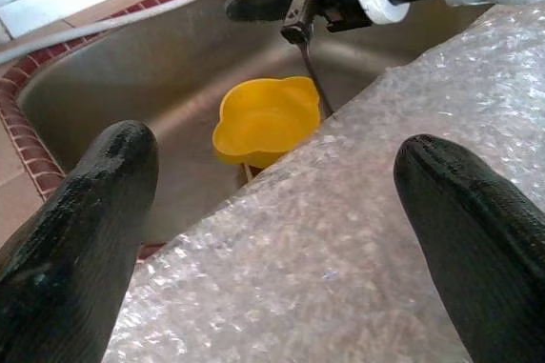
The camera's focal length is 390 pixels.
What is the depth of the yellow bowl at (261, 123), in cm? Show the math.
True size ≈ 11.1 cm
Opposite edges: (216, 126), (319, 120)
Size in the image = √((319 − 216)² + (126 − 120)²) = 103 px
Depth = focal length × true size / size in the image = 390 × 11.1 / 103 = 42.0 cm
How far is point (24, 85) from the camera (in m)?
0.358
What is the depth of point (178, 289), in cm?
12.0
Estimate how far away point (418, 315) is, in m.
0.102
